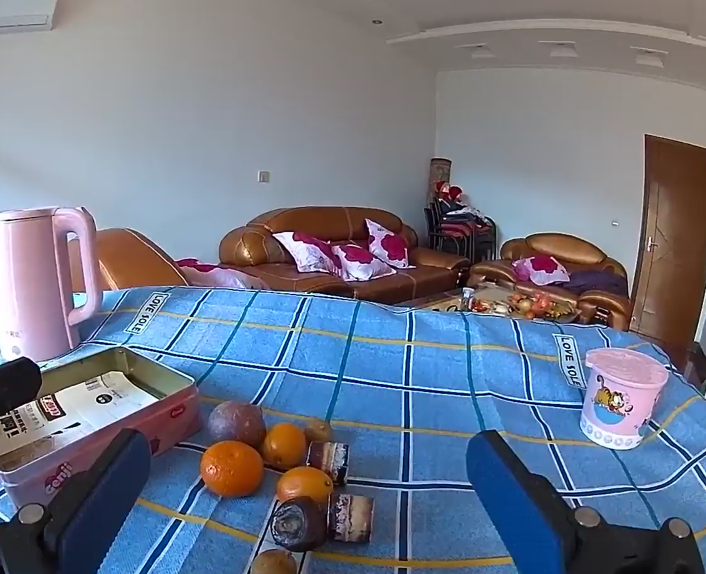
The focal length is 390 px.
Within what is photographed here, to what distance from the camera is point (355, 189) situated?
11.934 feet

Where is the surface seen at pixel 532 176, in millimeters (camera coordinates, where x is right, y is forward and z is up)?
(2025, 3847, 1259)

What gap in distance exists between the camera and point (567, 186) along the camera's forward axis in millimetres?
3607

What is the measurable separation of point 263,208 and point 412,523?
2.903 m

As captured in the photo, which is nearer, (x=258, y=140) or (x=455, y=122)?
(x=258, y=140)

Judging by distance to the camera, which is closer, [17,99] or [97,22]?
[17,99]

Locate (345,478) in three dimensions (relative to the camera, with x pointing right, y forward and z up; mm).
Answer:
(-3, 258, -140)

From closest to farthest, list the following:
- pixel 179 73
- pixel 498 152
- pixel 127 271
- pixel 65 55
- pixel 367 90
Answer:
pixel 127 271
pixel 65 55
pixel 179 73
pixel 367 90
pixel 498 152

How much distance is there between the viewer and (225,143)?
8.468 feet

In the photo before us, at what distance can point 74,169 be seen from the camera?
71.15 inches

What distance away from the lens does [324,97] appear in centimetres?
319.3

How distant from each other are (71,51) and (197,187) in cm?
136.8

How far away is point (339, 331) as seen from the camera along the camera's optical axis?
19.86 inches

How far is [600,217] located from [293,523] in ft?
14.032

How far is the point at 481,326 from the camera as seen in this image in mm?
504

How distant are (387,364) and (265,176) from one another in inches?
107.06

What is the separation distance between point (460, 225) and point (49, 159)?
12.010 ft

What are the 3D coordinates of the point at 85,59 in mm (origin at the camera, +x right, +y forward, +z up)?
(-1605, 1670, 1512)

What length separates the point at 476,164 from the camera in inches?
168.02

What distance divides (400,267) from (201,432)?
2891mm

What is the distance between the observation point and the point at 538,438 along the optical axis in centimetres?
33.8

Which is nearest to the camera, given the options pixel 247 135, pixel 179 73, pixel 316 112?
pixel 179 73

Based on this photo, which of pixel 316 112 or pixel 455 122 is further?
pixel 455 122
